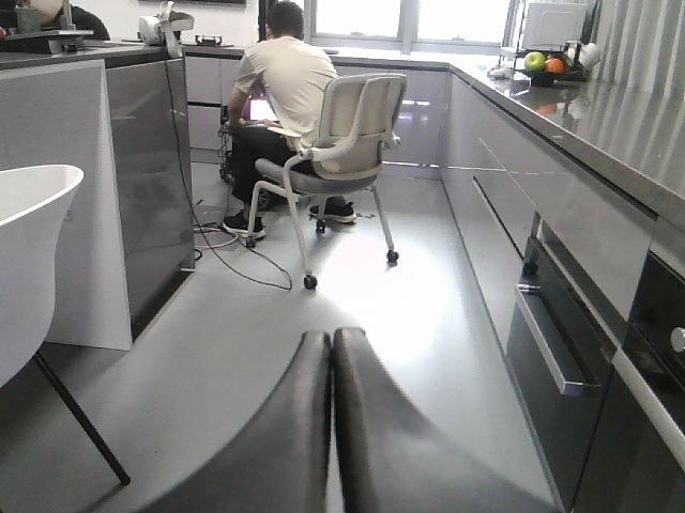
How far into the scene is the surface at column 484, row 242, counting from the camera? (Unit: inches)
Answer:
81.9
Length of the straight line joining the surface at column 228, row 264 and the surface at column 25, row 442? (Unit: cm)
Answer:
114.9
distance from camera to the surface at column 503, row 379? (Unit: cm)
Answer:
165.4
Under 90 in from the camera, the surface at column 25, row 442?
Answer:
Yep.
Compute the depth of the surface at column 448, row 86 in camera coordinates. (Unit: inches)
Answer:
139.0
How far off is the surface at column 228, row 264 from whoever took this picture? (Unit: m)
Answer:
2.360
